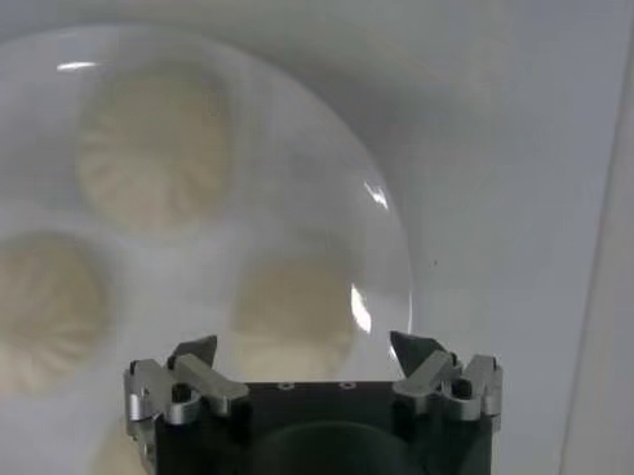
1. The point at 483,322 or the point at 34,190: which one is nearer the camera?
The point at 34,190, by the look of it.
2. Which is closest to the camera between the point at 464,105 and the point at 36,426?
The point at 36,426 is the nearer one.
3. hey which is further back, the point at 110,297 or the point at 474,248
The point at 474,248 is more distant.
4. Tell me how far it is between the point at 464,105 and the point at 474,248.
I get 10.1 cm.
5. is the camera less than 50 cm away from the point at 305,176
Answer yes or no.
Yes
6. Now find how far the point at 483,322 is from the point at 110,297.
That's roughly 25.9 cm.
